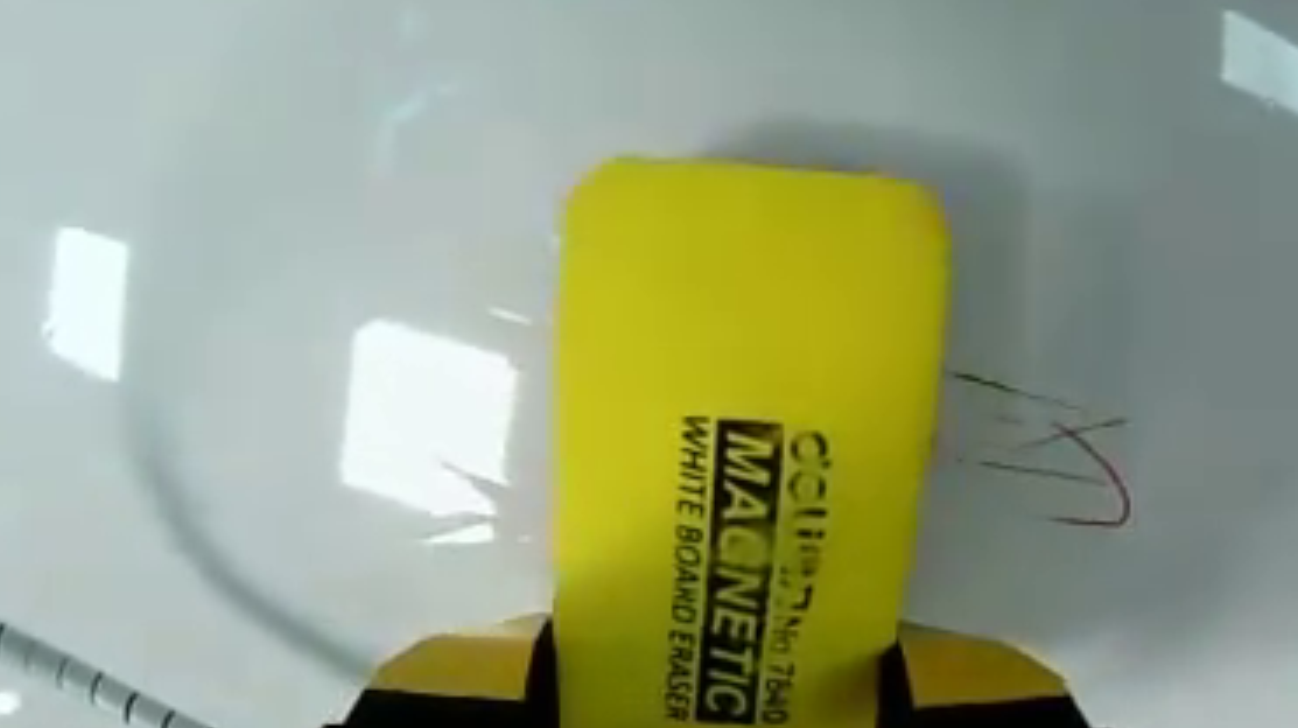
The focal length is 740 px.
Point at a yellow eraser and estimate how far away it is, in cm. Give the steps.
Pixel: (750, 309)
Opposite edges: (553, 501), (916, 529)
Span in pixels = √((916 - 553)² + (529 - 501)²) = 364 px
Actual span ≈ 4.5 cm
Distance from the camera = focal length × actual span / span in pixels = 740 × 4.5 / 364 = 9.1 cm
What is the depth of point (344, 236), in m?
0.126
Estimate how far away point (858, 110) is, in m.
0.114
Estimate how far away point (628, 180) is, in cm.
8.6
